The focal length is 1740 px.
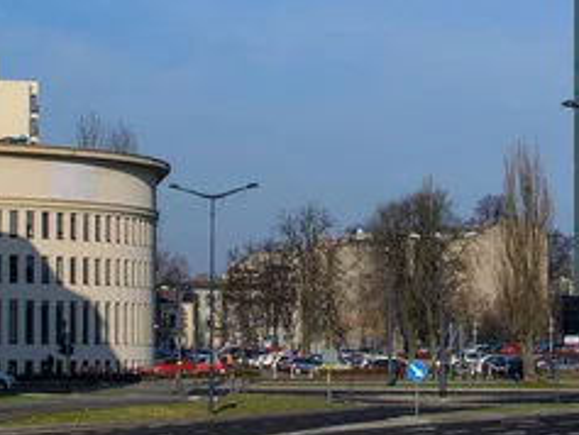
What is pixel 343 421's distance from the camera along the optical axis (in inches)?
2410

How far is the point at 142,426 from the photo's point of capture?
60016mm

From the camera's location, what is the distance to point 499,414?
67633 millimetres

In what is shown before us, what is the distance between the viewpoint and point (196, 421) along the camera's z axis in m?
62.8

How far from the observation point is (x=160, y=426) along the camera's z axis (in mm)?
59893

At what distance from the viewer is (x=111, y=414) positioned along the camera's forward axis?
6312cm

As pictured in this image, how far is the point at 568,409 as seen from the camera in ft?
235

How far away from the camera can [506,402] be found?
78.9m
